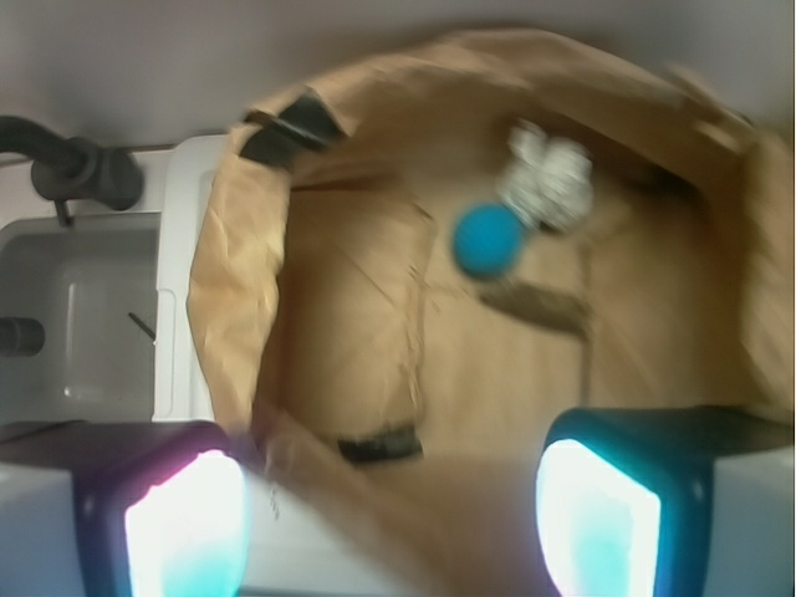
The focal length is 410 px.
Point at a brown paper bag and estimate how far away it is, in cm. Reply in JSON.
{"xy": [235, 285], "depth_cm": 14.9}
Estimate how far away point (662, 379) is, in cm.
22.5
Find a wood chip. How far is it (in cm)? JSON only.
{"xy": [537, 306], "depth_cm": 24.0}
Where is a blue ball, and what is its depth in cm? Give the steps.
Pixel: (488, 238)
Edge pixels: (456, 226), (517, 254)
Size in the image = sqrt((517 - 456)**2 + (254 - 226)**2) = 67 px
True size ~ 3.7 cm
Depth = focal length * true size / size in the image = 410 * 3.7 / 67 = 22.6 cm
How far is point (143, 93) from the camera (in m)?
0.234
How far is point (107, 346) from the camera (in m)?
0.332
